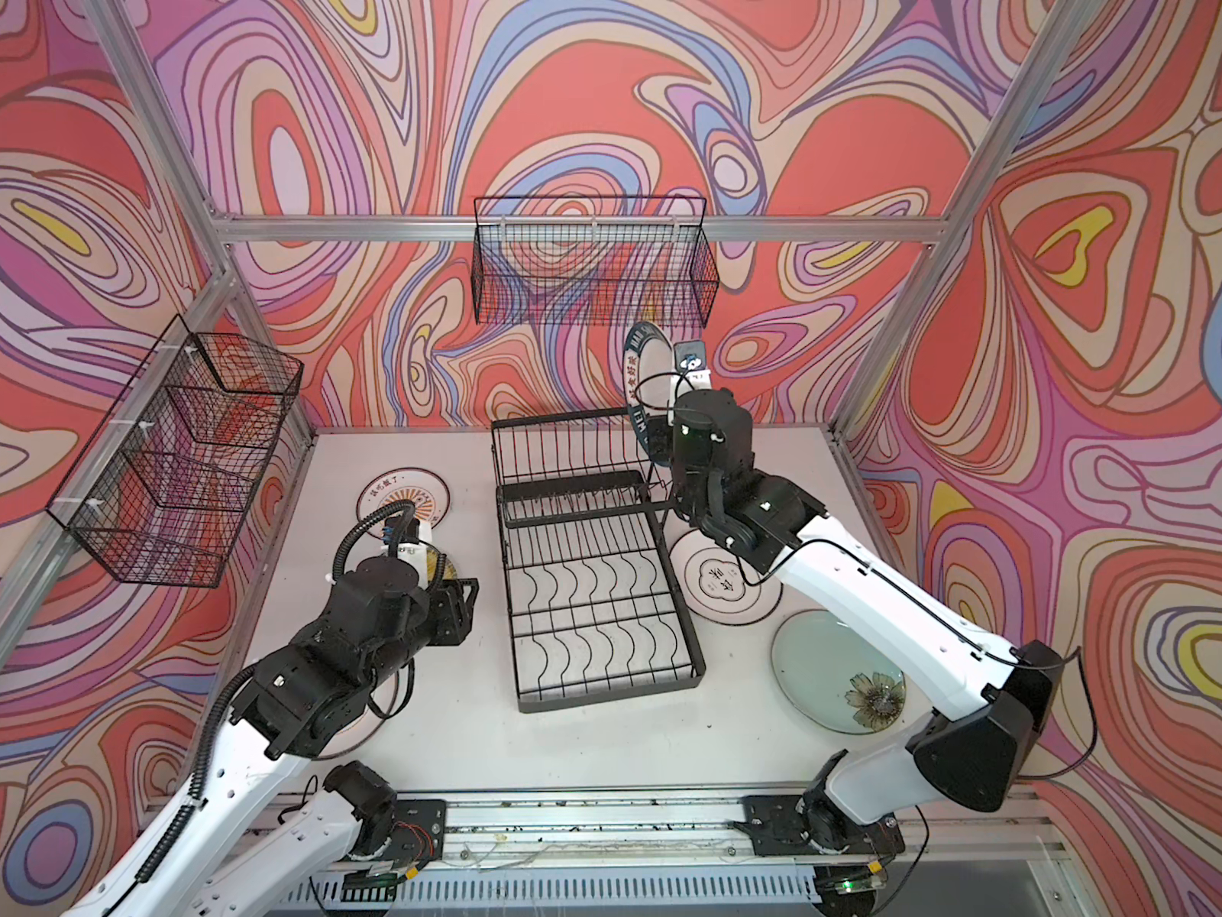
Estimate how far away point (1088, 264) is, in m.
0.691
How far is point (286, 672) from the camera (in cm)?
46.7
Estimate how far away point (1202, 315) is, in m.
0.567
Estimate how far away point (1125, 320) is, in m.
0.648
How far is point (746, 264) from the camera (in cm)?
99.4
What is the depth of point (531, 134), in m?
0.837
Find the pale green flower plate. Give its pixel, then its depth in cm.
(845, 687), 86.0 cm
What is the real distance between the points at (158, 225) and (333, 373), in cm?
38.8
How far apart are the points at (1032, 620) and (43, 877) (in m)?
1.251
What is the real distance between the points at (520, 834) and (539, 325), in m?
0.848
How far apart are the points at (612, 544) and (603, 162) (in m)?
0.625
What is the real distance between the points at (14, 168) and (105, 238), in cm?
12.1
